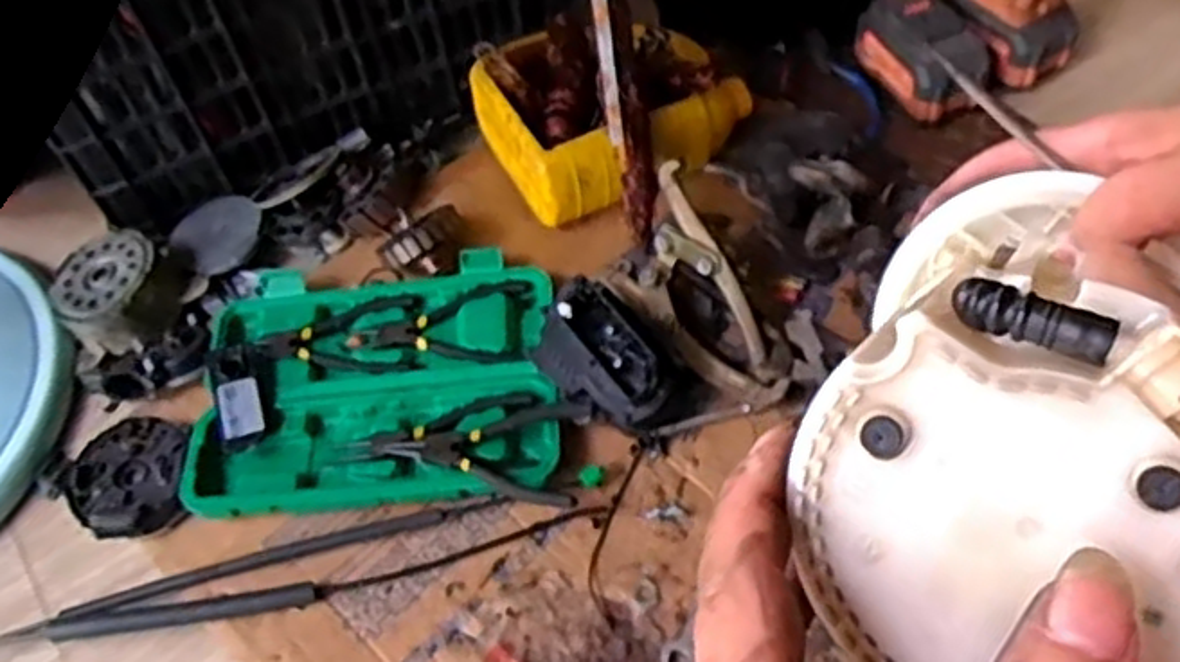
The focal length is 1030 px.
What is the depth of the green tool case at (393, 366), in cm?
86.1
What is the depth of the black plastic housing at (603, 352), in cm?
81.7
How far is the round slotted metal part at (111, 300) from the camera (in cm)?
92.7
